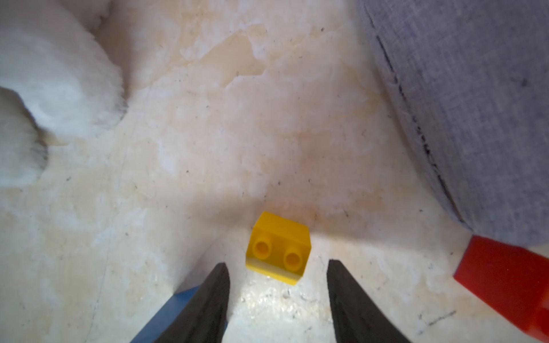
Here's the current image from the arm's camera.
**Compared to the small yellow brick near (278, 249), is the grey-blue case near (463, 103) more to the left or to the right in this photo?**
right

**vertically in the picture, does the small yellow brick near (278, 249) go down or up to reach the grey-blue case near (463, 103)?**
up

